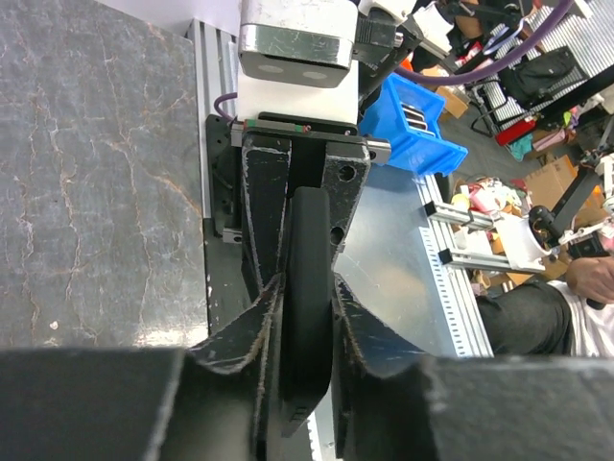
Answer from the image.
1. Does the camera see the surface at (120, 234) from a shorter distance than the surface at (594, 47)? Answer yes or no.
Yes.
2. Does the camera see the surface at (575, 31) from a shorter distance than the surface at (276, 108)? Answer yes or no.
No.
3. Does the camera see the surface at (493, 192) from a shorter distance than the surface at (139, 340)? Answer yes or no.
No.
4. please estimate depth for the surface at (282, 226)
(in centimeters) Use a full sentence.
The surface at (282, 226) has a depth from the camera of 18.4 cm.
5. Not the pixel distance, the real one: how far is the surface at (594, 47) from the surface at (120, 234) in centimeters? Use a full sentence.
A straight line from the surface at (594, 47) to the surface at (120, 234) would be 415.5 cm long.
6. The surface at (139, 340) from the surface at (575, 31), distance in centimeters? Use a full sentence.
Going straight from the surface at (139, 340) to the surface at (575, 31) covers 426.1 cm.
